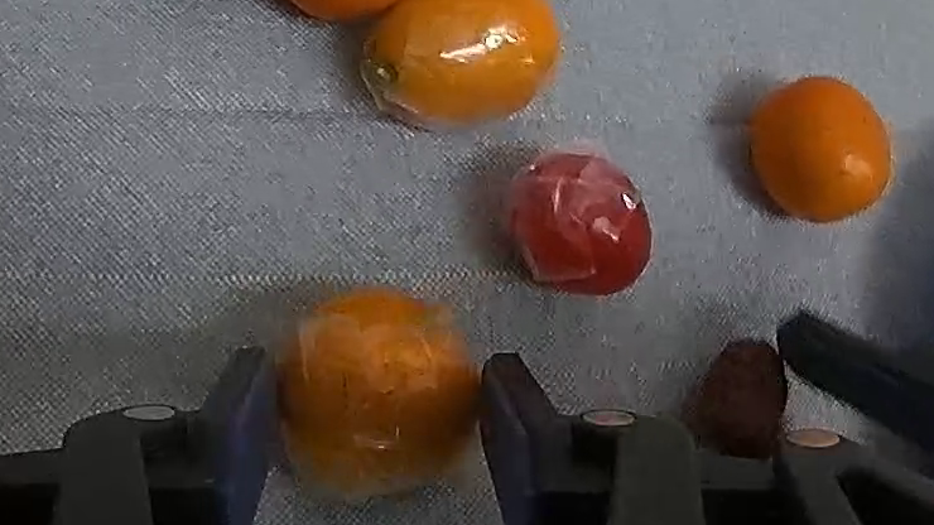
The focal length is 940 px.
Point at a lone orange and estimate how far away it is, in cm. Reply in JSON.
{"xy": [819, 148], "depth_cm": 21.9}
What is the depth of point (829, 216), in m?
0.226
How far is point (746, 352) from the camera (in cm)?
20.7
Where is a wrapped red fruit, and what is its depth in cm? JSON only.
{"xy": [579, 221], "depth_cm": 19.4}
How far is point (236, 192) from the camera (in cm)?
20.3
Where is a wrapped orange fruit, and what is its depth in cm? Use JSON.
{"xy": [374, 394], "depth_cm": 14.6}
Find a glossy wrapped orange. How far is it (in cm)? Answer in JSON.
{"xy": [466, 44], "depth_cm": 20.1}
